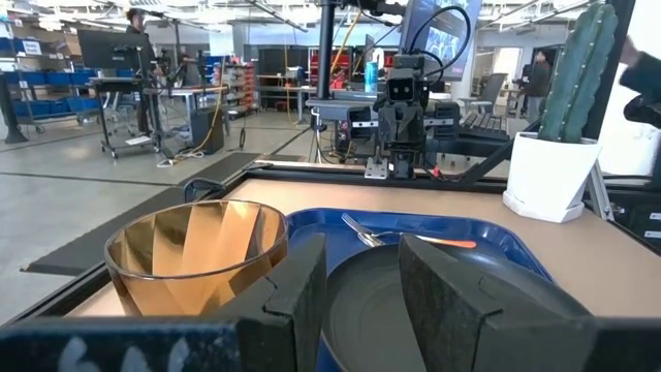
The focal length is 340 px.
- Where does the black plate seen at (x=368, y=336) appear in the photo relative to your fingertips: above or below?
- Below.
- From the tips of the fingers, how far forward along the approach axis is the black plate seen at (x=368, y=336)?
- 136 mm.
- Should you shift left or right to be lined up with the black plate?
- Right.
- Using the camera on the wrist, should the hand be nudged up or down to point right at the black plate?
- Down.
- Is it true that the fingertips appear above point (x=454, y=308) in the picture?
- Yes.
